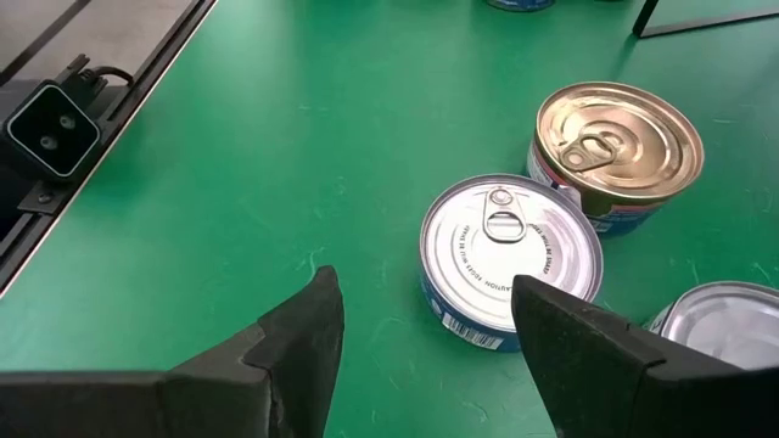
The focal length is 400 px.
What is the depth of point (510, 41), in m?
0.336
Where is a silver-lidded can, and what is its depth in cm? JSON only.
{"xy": [506, 229], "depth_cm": 19.7}
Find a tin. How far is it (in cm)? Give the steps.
Location: (617, 145)
Opposite edges: (549, 98), (670, 198)
Apparent size = √((670 − 549)² + (198 − 98)²) = 157 px
True size ≈ 8.3 cm
Depth = focal length × true size ÷ apparent size = 400 × 8.3 ÷ 157 = 21.1 cm
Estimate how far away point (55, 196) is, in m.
0.250
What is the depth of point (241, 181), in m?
0.256
